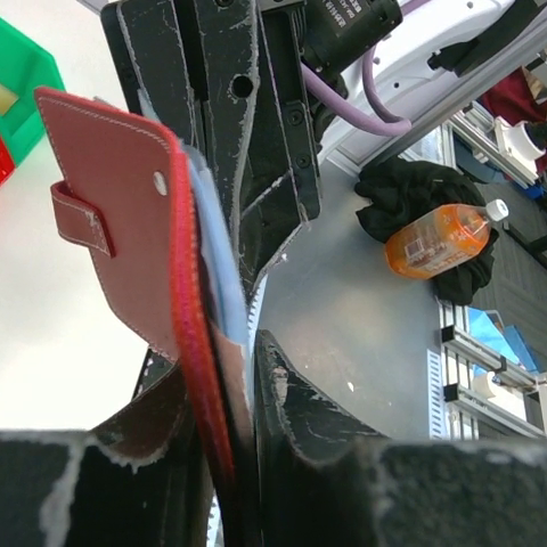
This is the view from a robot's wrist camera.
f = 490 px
To be centred horizontally in the shot, must the orange bottle move to the right or to the left? -> Left.
Is the orange bottle narrow enough to fit between gripper fingers that open to 5 cm? Write 1 for yes and 0 for no. -> 0
